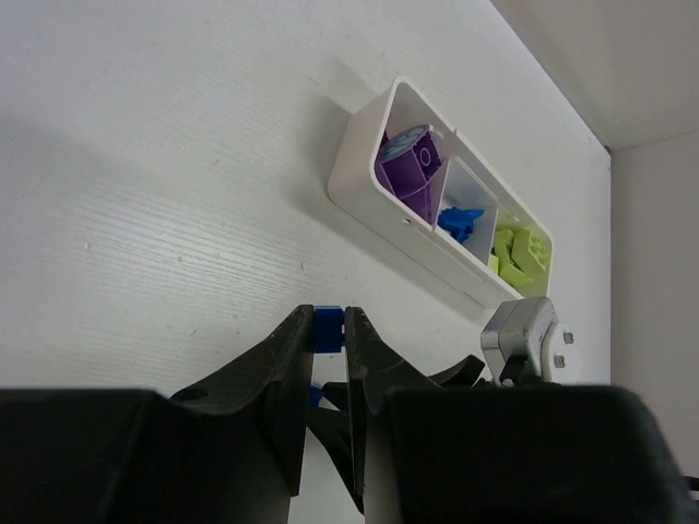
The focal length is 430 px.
How far off is the white table at column 164, row 218 from whoever took this picture? A rough figure will do.
Answer: Around 25 centimetres.
How far off is the spot at pixel column 611, row 201 from whoever took this picture? A rough figure will do.
Answer: Around 83 centimetres.
How far off is the tiny blue brick at column 329, row 329 from whoever took this picture? A rough figure will do.
Answer: Around 15 centimetres.
How far off is the spot at pixel column 584, row 376 from whoever took this picture? A rough figure will do.
Answer: Around 66 centimetres.
How far off is the long white tray at column 366, row 191 from whoever took this picture? A rough figure will do.
Answer: Around 30 centimetres.
How far off is the spot at pixel column 605, row 508 from whoever took this picture? A rough figure will do.
Answer: Around 3 centimetres.
closer one? the spot at pixel column 225, row 357 / the spot at pixel column 324, row 376
Answer: The spot at pixel column 225, row 357 is nearer the lens.
